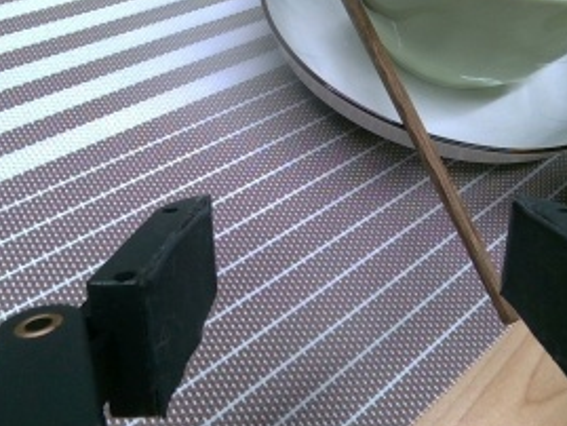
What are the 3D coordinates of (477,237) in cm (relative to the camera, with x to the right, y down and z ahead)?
(5.8, 0.7, 13.3)

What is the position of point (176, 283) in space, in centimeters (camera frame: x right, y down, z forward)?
(-1.8, 1.2, 7.9)

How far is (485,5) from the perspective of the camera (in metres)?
0.149

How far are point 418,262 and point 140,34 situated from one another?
16.8 cm

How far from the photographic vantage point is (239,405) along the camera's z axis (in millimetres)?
140

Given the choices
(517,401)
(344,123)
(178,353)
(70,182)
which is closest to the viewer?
(178,353)

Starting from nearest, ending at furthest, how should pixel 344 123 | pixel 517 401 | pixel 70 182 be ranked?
pixel 517 401
pixel 70 182
pixel 344 123

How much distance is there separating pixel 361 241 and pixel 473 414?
6.9 centimetres

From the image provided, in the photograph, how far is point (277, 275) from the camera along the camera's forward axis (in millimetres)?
164

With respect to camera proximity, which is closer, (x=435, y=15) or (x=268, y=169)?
(x=435, y=15)

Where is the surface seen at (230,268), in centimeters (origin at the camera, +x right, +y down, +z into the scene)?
(-1.8, 2.0, 16.4)

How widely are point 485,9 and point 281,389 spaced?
5.65 inches

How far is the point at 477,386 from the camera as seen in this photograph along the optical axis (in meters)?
0.147

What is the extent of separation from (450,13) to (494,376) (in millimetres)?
128

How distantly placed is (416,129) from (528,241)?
7.5 cm

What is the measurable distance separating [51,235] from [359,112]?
118 mm

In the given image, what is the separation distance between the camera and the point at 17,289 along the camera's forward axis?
0.506 ft

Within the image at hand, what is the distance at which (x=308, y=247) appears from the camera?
170 millimetres

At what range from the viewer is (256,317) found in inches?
6.09

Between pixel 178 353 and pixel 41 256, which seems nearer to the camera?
pixel 178 353

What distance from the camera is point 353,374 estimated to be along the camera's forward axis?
5.79 inches

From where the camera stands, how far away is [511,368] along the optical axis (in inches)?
5.95

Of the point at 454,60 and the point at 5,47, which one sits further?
the point at 5,47
